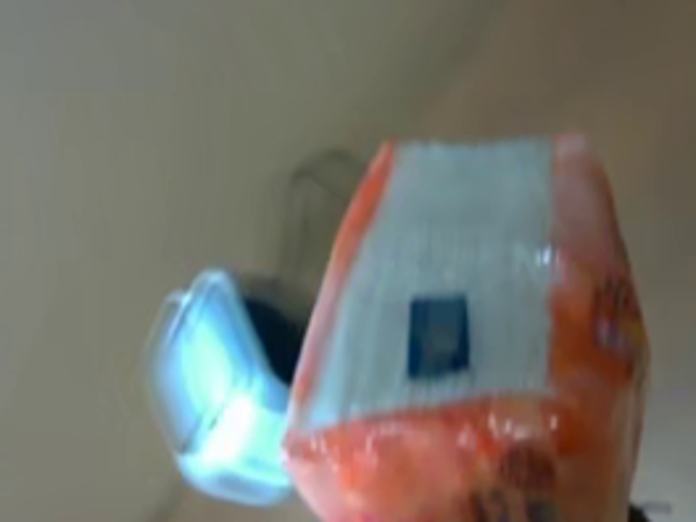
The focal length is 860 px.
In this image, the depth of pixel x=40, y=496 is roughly 88.9 cm.
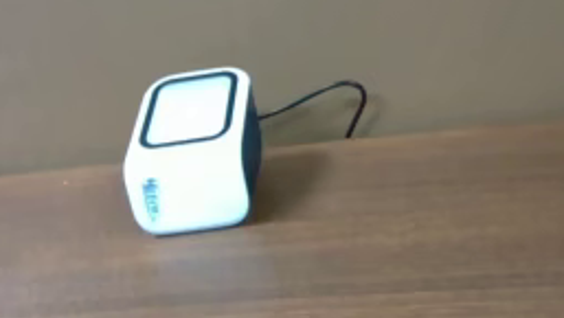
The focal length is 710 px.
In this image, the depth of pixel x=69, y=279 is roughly 53.7 cm.
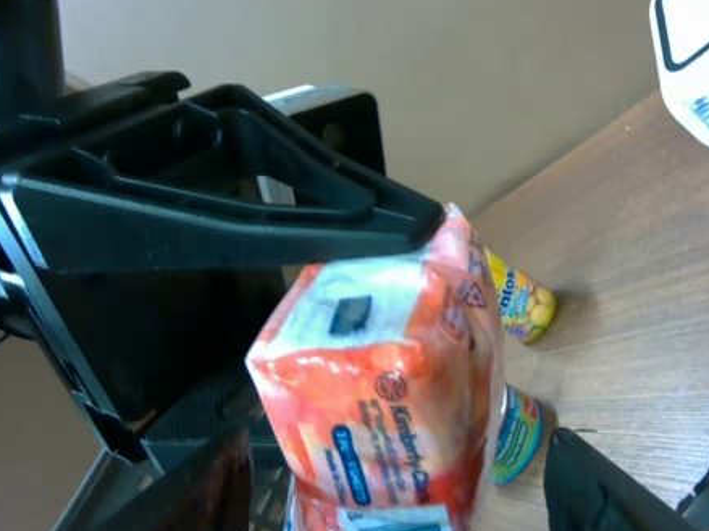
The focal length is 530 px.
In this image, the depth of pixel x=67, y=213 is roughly 10.2 cm.
